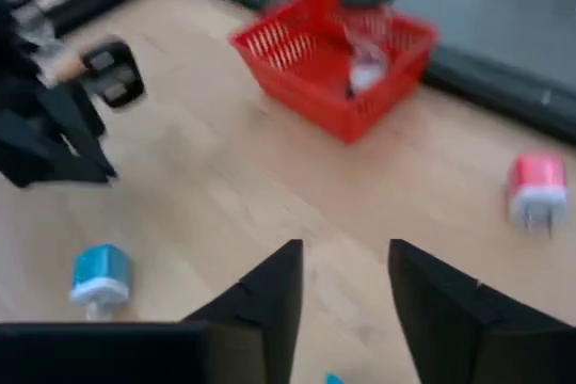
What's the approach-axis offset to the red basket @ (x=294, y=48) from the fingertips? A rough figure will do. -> The gripper's remaining advance to be level with the red basket @ (x=294, y=48) is 29 centimetres.
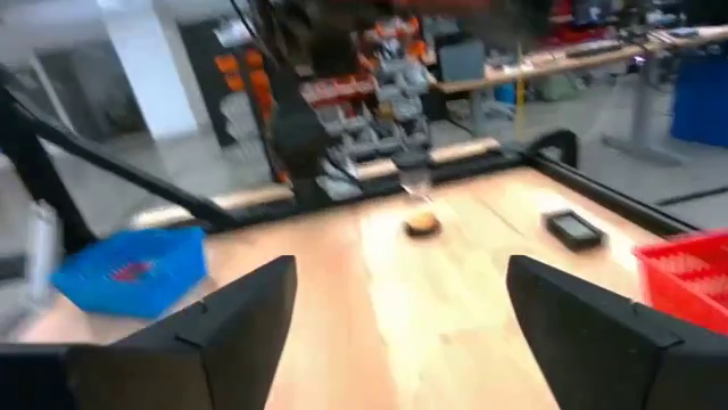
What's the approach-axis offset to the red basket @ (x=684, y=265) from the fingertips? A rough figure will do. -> The gripper's remaining advance to be level with the red basket @ (x=684, y=265) is 15 centimetres.
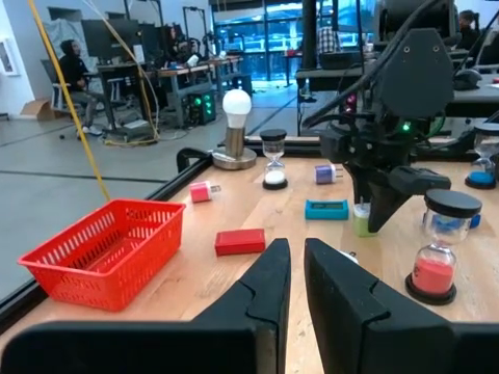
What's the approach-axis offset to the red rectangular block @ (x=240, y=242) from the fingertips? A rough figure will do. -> The gripper's remaining advance to be level with the red rectangular block @ (x=240, y=242) is 27 centimetres.
